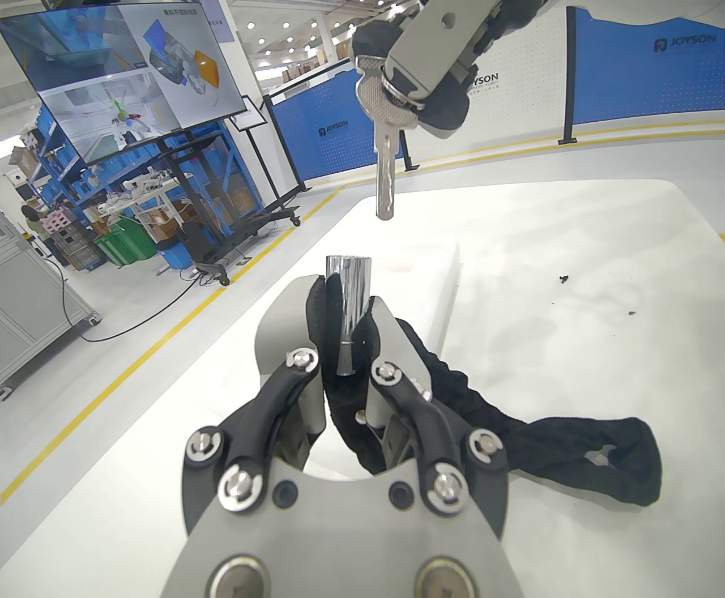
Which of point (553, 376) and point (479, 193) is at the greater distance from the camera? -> point (479, 193)
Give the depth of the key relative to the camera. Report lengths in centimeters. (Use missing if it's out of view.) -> 11.0 centimeters
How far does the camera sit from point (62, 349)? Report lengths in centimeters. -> 211.8 centimeters
